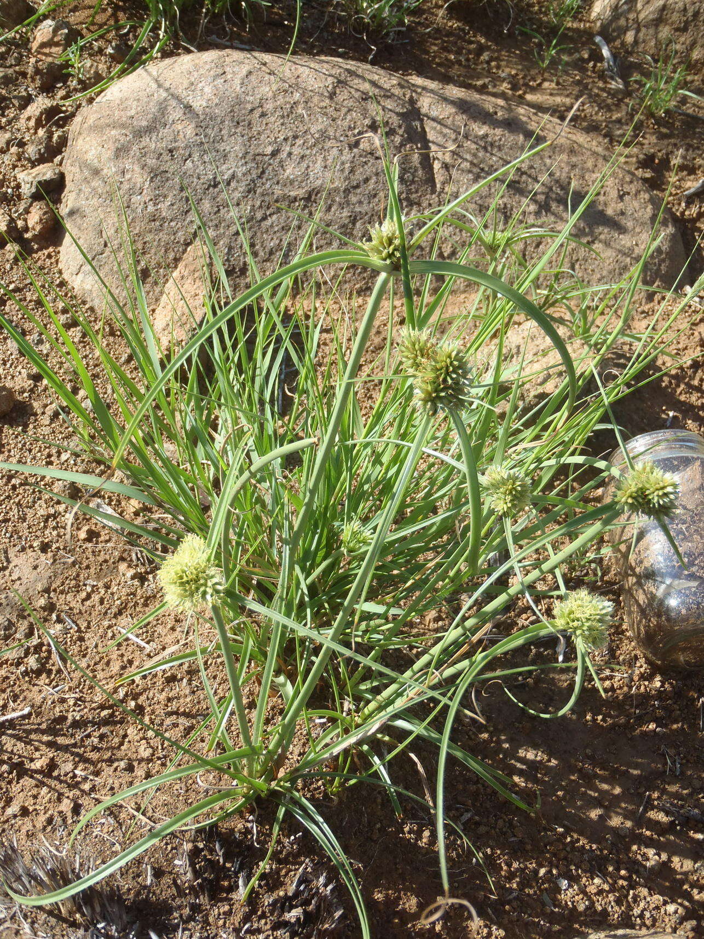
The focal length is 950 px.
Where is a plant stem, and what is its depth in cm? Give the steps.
Location: (316, 487)
Opposite edges: (253, 735), (384, 273)
Span in the image = sqrt((384 - 253)^2 + (735 - 273)^2) = 480 px
Physical span: about 15.4 cm
Depth = focal length * physical span / span in the image = 950 * 15.4 / 480 = 30.5 cm
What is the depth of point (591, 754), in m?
0.462
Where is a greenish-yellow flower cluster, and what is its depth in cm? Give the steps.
Location: (437, 371)
Opposite edges: (408, 329), (462, 408)
Span in the image = sqrt((462 - 408)^2 + (408 - 329)^2) = 96 px
Physical span: about 3.0 cm
Depth = focal length * physical span / span in the image = 950 * 3.0 / 96 = 29.7 cm
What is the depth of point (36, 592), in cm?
46.8
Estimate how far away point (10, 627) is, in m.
0.456
